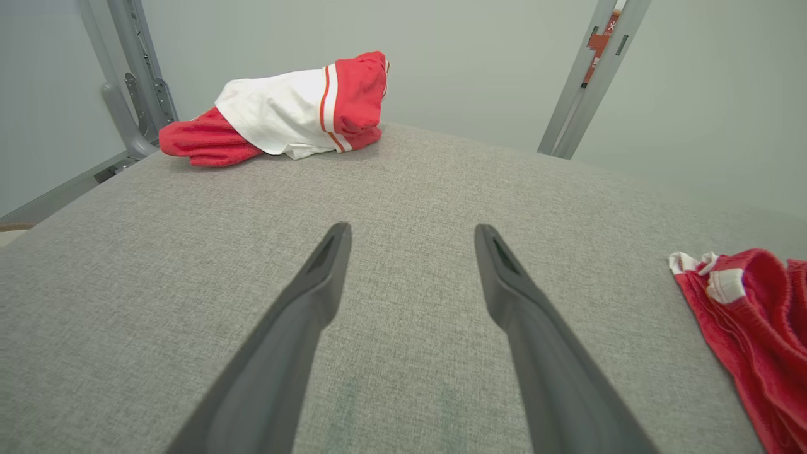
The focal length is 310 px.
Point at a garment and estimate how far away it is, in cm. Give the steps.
Location: (301, 114)
Edges: (160, 142), (383, 96)
Span in pixels = sqrt((383 - 160)^2 + (142 - 96)^2) = 228 px
Actual span: about 21.8 cm
Depth = focal length * actual span / span in pixels = 310 * 21.8 / 228 = 29.6 cm
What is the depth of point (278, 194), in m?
0.261
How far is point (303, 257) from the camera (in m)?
0.212
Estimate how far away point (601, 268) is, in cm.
23.3
